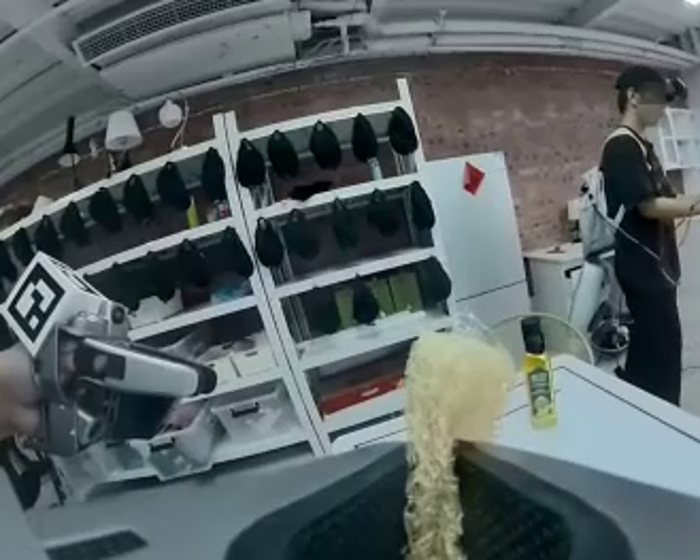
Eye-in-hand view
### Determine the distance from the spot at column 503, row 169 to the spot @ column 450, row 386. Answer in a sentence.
That's roughly 2.01 metres.

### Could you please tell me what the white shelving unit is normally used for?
Storing and organising items

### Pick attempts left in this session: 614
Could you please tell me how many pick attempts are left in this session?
There are 614 pick attempts left in this session.

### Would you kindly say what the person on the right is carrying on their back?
The person is carrying a light-coloured backpack.

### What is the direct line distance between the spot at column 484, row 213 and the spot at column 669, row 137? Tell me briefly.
About 2.58 metres apart.

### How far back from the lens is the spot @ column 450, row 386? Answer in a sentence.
It's 0.09 metres away.

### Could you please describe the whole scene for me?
This is an indoor workspace with a brick wall and white shelves lined with rows of dark hanging items. In front, there is a pale yellow, wavy, noodle-like object, and a bottle with a dark cap stands on a white table. A person in dark clothes stands on the right, and a metallic device with a black-and-white marker is on the left.

